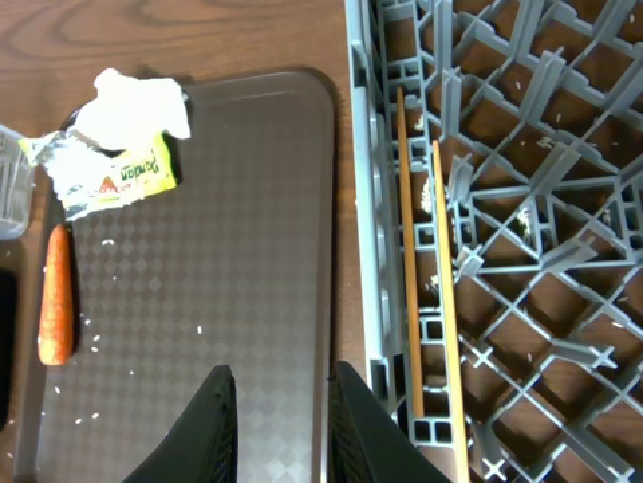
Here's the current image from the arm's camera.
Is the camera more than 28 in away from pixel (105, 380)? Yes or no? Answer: no
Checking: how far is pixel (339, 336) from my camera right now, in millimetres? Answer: about 339 mm
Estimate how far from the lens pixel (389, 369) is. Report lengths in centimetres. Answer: about 26 cm
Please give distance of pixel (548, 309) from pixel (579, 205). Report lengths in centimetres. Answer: about 7 cm
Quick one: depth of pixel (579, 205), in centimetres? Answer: about 31 cm
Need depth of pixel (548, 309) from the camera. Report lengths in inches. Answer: about 12 in
